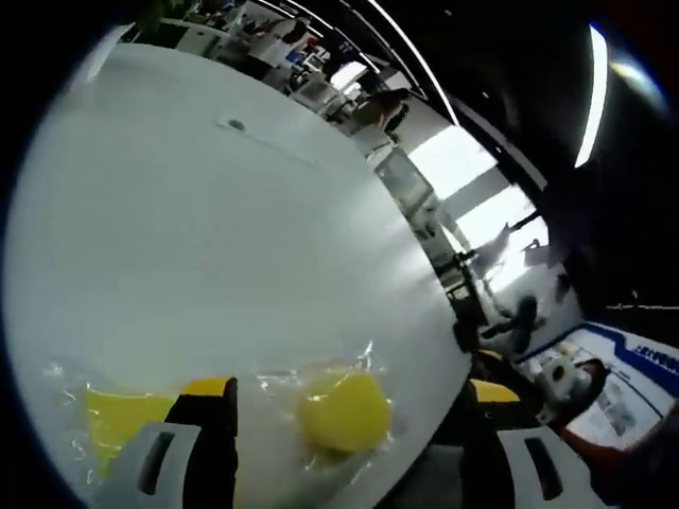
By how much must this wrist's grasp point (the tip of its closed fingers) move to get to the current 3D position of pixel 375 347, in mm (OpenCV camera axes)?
(35, 43, 168)

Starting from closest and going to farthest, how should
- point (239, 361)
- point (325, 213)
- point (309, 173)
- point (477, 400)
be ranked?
point (477, 400)
point (239, 361)
point (325, 213)
point (309, 173)

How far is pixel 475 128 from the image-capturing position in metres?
3.634

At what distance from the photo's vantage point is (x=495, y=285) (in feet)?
11.586

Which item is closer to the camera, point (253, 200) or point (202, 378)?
point (202, 378)

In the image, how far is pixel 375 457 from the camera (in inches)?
7.36

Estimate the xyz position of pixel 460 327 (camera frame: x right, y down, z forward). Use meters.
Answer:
(0.349, 0.157, 0.646)

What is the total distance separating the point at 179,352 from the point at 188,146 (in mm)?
259

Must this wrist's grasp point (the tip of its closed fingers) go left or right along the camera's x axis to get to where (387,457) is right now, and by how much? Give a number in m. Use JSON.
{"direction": "right", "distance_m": 0.045}

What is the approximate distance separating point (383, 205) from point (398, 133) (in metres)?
5.778

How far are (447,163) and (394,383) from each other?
5.370 metres

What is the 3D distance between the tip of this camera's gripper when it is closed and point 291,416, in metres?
0.087

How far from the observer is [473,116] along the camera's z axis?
3132 millimetres

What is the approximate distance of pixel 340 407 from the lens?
152 mm

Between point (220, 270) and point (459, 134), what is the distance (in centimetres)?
591.7

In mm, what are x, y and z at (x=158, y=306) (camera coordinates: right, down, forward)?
(-141, 21, 119)

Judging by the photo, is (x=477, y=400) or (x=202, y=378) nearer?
(x=477, y=400)

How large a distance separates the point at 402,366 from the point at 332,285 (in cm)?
16.2

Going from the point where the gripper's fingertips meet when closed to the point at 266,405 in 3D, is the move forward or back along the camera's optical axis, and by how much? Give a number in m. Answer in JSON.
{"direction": "forward", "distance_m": 0.024}

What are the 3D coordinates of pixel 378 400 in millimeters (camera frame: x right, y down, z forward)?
(24, 110, 181)

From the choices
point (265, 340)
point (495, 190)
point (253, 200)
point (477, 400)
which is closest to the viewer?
point (477, 400)

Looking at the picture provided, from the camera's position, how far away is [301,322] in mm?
222

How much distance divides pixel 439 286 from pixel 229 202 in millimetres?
680

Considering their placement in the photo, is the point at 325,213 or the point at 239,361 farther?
the point at 325,213

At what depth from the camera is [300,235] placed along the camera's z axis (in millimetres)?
295

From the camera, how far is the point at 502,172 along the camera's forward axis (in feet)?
11.874

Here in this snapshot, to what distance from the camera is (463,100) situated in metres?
3.049
